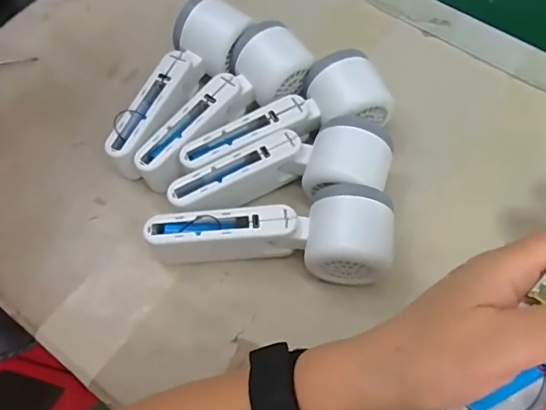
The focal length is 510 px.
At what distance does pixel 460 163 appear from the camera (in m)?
0.41

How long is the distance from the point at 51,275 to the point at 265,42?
23.8 centimetres

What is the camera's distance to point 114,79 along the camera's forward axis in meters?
0.44

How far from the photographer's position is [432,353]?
216 mm

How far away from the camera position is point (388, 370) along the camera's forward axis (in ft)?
0.74

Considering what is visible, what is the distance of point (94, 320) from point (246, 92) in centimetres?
20.4

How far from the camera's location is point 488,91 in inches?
16.86

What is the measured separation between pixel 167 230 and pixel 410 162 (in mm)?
202

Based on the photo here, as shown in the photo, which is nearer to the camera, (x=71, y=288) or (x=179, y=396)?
(x=179, y=396)

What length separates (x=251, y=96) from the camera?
1.338 ft

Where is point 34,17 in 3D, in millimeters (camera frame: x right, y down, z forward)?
(-222, -174, 470)

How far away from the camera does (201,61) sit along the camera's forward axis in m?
0.41

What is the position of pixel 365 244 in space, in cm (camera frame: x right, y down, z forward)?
(6.1, 2.6, 33.5)

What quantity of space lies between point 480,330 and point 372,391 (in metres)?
0.05

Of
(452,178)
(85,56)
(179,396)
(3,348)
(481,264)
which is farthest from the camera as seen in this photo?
(3,348)

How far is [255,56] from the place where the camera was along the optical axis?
1.302ft

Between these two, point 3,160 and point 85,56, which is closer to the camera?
point 3,160

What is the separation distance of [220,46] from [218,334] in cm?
22.4

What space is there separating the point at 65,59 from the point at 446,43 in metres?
0.34

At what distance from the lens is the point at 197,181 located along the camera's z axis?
1.197ft

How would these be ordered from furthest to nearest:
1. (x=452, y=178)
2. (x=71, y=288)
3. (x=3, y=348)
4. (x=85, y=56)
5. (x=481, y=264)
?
(x=3, y=348) → (x=85, y=56) → (x=452, y=178) → (x=71, y=288) → (x=481, y=264)

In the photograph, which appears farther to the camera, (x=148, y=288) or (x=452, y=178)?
(x=452, y=178)

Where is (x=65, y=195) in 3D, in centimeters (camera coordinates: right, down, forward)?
(-16.2, -0.7, 39.5)
